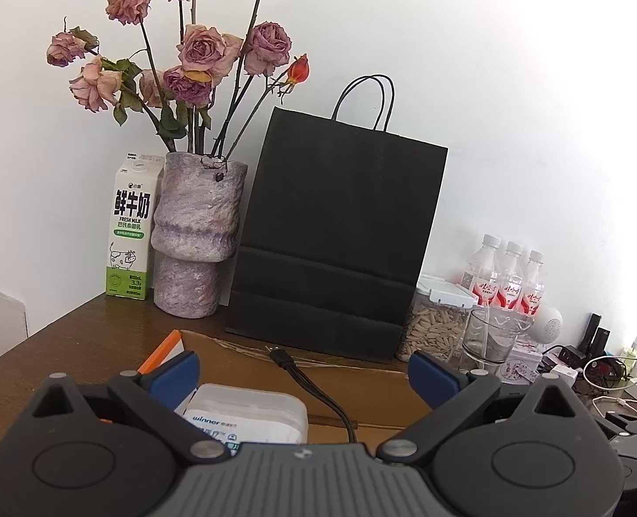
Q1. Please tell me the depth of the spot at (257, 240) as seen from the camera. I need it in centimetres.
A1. 43.8 centimetres

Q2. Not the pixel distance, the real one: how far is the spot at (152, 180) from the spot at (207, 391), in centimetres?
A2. 38.8 centimetres

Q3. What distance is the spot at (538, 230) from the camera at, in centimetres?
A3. 55.4 centimetres

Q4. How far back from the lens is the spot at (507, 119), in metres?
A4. 0.514 metres

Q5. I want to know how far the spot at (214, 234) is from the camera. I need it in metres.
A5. 0.437 metres

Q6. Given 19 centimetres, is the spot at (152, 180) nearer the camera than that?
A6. nope

